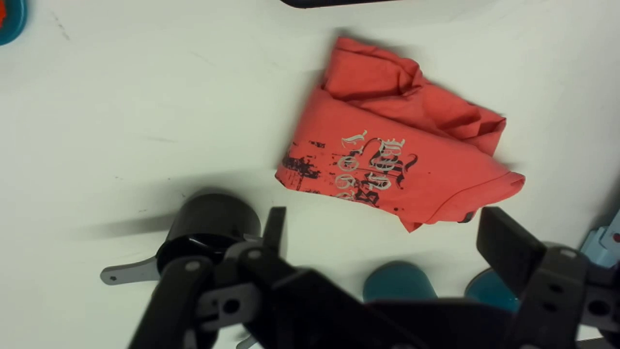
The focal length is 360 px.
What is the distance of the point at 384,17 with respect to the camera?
355mm

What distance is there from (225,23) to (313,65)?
96 millimetres

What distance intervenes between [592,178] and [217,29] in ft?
1.762

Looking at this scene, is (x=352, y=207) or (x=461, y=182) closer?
(x=461, y=182)

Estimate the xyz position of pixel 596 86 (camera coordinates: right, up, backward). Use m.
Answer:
(0.340, 0.106, -0.425)

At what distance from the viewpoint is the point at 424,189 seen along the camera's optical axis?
1.400 feet

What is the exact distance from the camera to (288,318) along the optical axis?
3.71 inches

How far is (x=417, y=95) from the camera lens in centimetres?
36.8

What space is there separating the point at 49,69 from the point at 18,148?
10.7 centimetres

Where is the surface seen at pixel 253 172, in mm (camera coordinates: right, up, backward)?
(-72, 3, -439)

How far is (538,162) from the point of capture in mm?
481

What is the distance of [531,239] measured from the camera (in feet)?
0.414

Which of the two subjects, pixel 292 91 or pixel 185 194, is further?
pixel 185 194

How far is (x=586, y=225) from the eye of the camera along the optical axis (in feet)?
1.837

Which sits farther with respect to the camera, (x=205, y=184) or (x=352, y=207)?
(x=352, y=207)

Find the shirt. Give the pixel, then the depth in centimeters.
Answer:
(436,169), 41.3 centimeters

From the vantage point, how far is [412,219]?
1.461ft

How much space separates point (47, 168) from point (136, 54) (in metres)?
0.183
